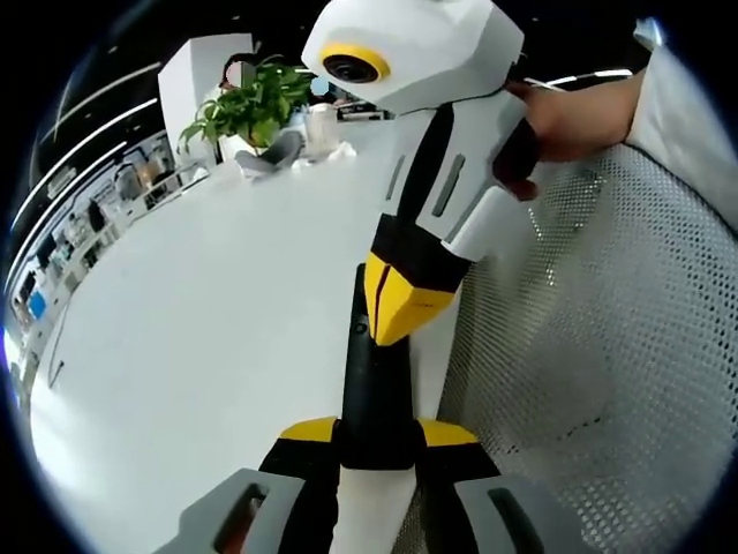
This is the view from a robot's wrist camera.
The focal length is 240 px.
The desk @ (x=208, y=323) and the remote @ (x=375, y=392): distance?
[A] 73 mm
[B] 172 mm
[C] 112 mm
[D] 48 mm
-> B
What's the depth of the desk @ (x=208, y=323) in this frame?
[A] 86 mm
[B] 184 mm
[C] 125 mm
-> B
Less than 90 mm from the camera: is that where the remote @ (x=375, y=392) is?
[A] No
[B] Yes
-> A
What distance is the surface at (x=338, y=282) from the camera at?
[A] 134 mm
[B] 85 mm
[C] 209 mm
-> C
